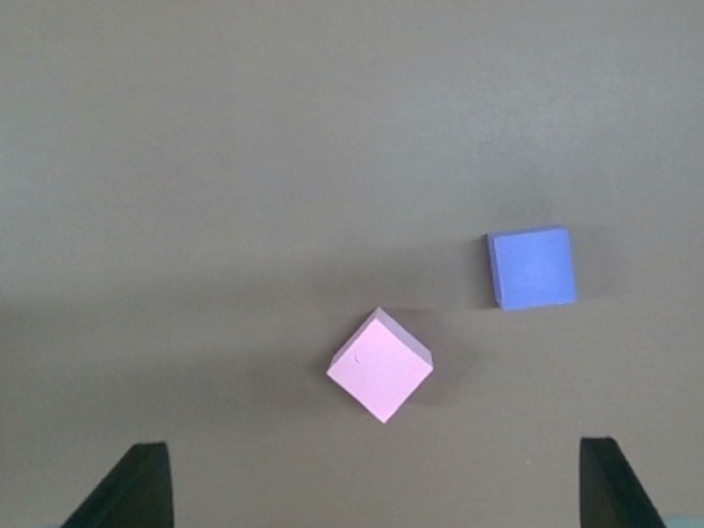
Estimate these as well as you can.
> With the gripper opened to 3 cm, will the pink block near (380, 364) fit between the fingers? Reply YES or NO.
NO
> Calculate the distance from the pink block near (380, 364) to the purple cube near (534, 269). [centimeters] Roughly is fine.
14 cm
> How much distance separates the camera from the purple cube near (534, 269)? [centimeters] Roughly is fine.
55 cm
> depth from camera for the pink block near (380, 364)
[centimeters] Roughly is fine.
55 cm
